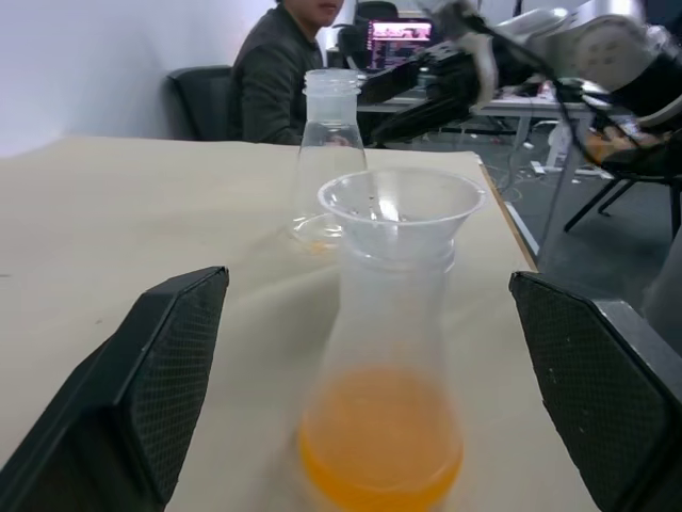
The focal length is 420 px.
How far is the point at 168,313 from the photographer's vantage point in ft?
0.227

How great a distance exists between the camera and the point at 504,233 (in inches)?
16.39

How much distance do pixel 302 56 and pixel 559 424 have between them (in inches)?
39.39

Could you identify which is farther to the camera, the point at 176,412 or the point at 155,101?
the point at 155,101

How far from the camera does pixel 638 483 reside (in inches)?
2.42

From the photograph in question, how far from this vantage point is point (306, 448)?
194mm

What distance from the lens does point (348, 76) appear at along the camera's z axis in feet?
0.987

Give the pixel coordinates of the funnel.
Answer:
(400, 209)

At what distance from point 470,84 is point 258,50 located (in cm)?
72.9

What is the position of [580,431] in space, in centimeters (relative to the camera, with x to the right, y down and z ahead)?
(4.2, 3.1, 7.3)

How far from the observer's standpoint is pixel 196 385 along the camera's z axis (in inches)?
3.09

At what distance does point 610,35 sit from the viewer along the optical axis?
311mm

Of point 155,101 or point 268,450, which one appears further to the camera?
point 155,101

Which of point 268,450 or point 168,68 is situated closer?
point 268,450

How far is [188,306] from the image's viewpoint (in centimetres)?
7.6

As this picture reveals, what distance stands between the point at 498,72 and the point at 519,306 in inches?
11.32

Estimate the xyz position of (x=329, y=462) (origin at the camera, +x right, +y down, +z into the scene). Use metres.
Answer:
(-0.005, 0.091, 0.186)

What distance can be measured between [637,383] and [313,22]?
1.039 metres
